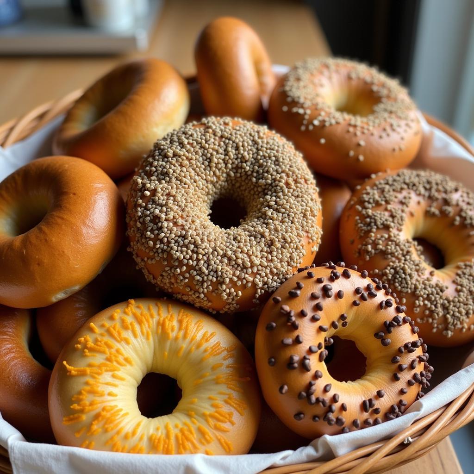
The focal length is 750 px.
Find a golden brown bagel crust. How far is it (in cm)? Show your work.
Position in the image: (164, 352)
Opposite edges: (52, 377), (258, 389)
Size in the image = √((258 − 52)² + (389 − 377)²) = 206 px
Real size ≈ 10.5 cm
Depth = focal length × real size ÷ size in the image = 750 × 10.5 ÷ 206 = 38.2 cm
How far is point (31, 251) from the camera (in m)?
0.399
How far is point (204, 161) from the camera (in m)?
0.432
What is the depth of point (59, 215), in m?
0.406
